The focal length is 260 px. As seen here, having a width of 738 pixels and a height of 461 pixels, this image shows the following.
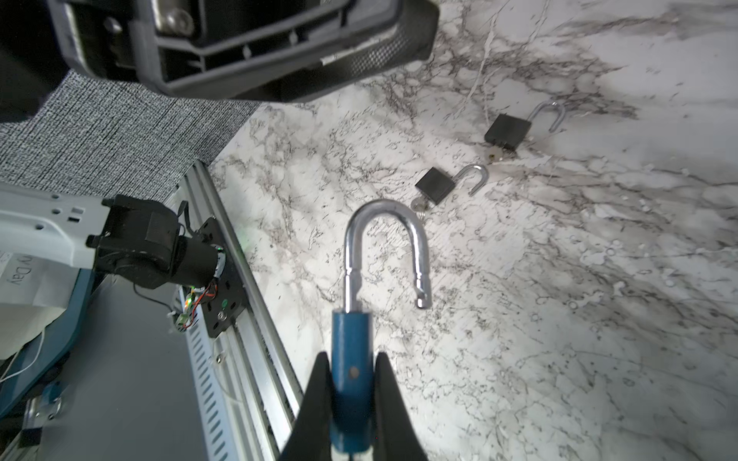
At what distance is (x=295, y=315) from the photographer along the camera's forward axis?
306 mm

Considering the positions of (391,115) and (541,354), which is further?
(391,115)

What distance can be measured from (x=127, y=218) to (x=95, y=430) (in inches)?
14.14

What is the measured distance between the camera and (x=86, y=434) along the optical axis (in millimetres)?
409

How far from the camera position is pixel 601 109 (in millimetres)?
233

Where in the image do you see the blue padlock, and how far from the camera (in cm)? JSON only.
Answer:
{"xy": [351, 335], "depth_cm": 7.7}

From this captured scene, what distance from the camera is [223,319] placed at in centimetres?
34.6

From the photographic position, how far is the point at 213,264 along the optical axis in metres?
0.378

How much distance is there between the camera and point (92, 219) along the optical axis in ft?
0.898

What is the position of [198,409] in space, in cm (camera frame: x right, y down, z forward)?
(-19.8, 21.9, 32.0)

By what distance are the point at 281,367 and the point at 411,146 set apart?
286 mm

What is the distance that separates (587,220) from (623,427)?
0.426 feet

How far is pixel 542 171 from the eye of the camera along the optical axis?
0.236m

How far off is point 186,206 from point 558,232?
50.9cm

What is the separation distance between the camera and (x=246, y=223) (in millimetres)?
422

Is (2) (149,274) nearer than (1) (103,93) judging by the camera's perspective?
Yes

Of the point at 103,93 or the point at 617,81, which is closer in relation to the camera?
the point at 617,81

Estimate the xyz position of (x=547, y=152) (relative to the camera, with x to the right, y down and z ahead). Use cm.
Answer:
(17.7, -6.0, 24.1)
